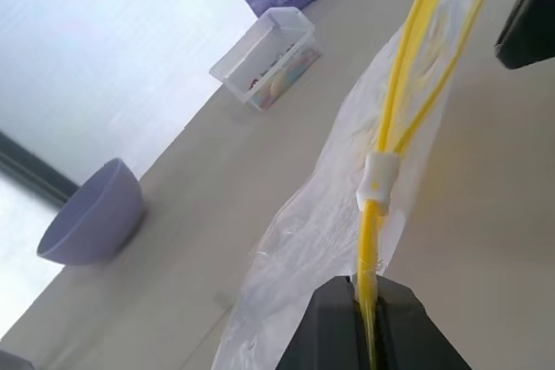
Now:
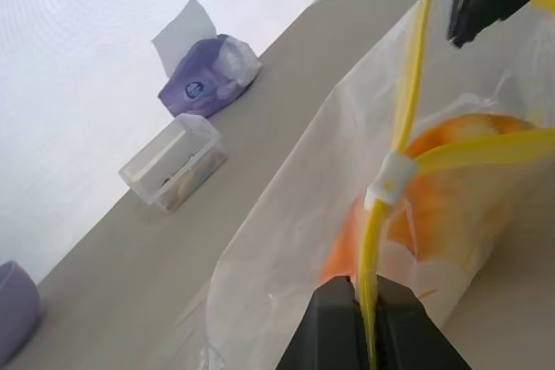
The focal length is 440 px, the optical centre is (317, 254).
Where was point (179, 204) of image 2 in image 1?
[272, 103]
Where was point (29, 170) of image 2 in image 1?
[120, 76]
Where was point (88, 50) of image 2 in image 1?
out of view
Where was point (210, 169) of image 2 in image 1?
[302, 67]
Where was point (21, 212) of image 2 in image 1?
[115, 118]
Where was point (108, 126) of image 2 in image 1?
[192, 28]
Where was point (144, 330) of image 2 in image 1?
[244, 224]
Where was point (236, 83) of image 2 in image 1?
out of view
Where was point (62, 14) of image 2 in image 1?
out of view
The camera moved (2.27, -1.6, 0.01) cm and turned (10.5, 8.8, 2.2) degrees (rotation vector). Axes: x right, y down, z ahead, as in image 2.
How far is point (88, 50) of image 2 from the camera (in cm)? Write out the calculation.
Match in image 1: out of view, so can't triangulate
Depth ≈ 73.2 cm
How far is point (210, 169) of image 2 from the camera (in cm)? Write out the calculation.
Match in image 1: (302, 67)
Lens distortion: small
Corrected for the turn = (302, 67) rotated by (-10.5, -8.8, -2.2) degrees = (231, 156)
Disparity in x = 231 − 210 = 21 px
Pixels from centre = 231 − 317 = -86 px
Depth = (focal length × move right − pixels from centre × move ahead) / disparity = (440 × 2.27 − (-86) × 0.01) / 21 = (998.8 − (-0.86)) / 21 = 999.66 / 21 = 47.6 cm
